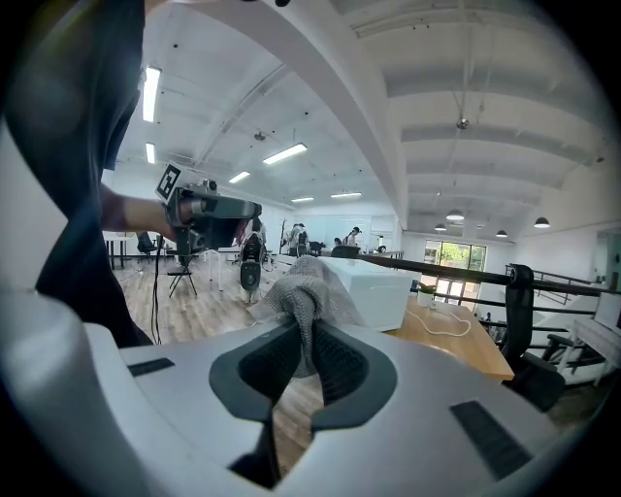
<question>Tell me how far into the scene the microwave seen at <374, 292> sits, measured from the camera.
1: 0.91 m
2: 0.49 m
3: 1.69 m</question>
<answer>2: 0.49 m</answer>
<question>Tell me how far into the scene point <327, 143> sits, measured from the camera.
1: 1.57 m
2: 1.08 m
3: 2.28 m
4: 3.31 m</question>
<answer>4: 3.31 m</answer>
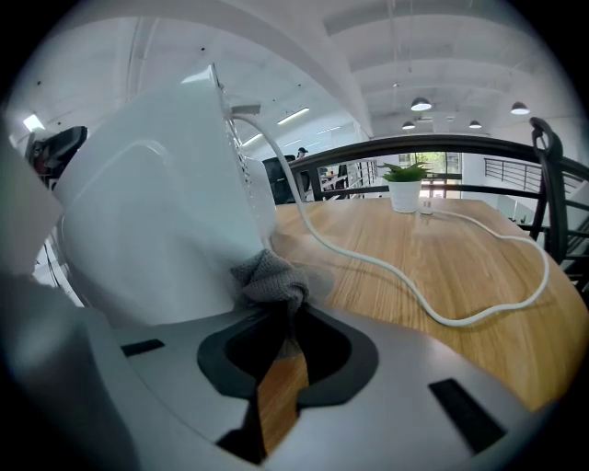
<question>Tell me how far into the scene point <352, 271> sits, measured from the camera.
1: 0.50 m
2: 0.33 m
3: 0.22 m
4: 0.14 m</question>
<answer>3: 0.22 m</answer>
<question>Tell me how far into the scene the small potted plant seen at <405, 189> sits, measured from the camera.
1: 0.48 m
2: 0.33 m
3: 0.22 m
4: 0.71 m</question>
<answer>2: 0.33 m</answer>
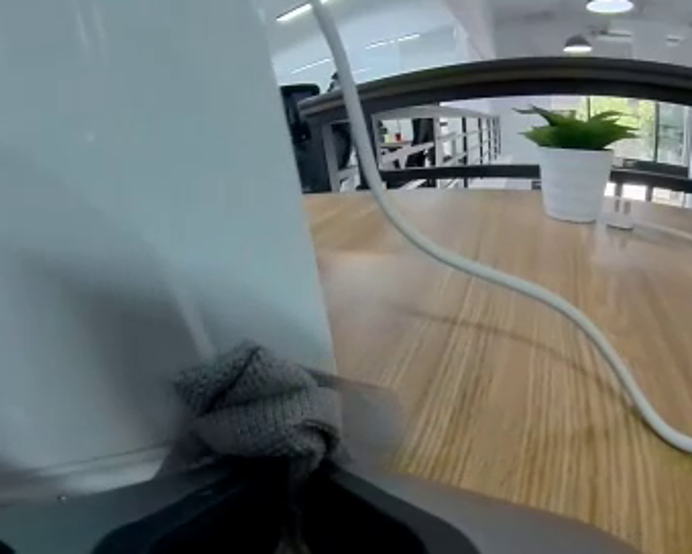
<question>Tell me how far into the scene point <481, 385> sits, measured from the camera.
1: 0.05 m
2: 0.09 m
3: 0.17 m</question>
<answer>3: 0.17 m</answer>
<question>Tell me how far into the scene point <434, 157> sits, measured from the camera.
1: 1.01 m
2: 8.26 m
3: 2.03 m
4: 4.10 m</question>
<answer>3: 2.03 m</answer>
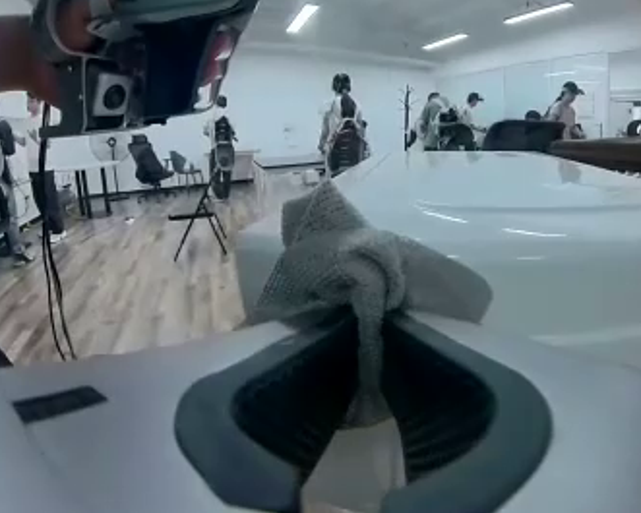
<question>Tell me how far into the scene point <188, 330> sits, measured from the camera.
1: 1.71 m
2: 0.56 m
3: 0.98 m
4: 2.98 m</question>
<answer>1: 1.71 m</answer>
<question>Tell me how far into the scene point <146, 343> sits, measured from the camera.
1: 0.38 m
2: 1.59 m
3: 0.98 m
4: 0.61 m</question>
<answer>2: 1.59 m</answer>
